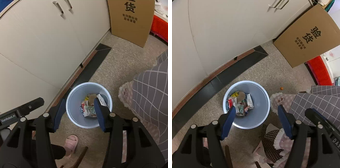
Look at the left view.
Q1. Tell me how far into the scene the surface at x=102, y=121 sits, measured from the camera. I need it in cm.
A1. I'd estimate 7.8 cm.

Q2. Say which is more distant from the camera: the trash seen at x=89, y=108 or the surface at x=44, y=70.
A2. The trash seen at x=89, y=108 is the farther one.

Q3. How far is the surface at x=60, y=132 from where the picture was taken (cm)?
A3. 64.2 cm.

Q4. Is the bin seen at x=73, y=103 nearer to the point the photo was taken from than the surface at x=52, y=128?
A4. No.

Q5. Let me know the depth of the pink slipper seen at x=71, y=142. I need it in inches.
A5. The depth is 21.3 in.

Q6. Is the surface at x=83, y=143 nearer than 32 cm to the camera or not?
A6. No.

